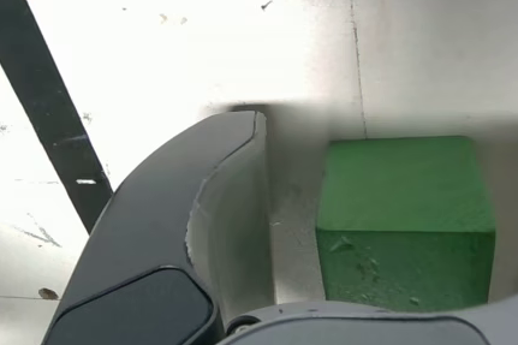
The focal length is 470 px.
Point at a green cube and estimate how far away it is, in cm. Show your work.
Position in the image: (404, 216)
Edges: (317, 224), (494, 224)
Size in pixels = 494 − 317 = 177 px
Real size ≈ 3.9 cm
Depth = focal length × real size / size in pixels = 470 × 3.9 / 177 = 10.4 cm
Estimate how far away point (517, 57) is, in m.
0.12
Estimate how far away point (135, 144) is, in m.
0.16
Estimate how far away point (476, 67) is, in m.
0.12
